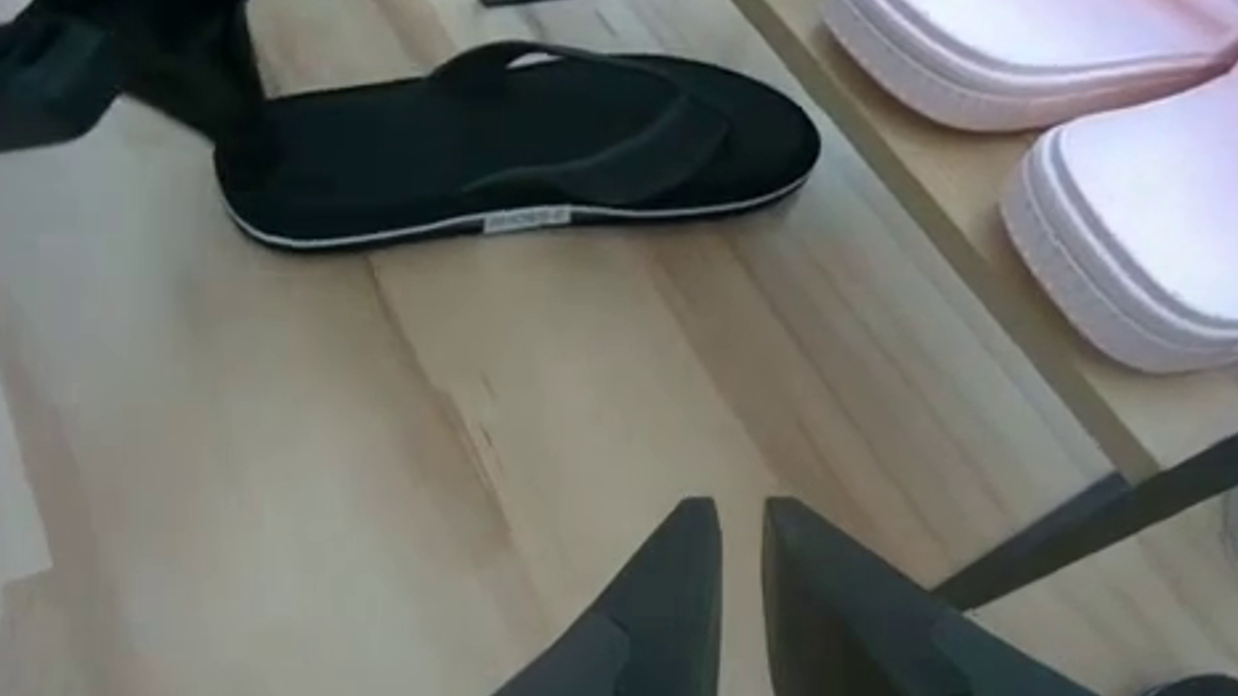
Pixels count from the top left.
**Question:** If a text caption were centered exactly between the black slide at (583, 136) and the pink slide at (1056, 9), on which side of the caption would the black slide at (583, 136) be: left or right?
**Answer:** left

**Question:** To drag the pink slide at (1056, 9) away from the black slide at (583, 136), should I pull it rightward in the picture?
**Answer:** yes

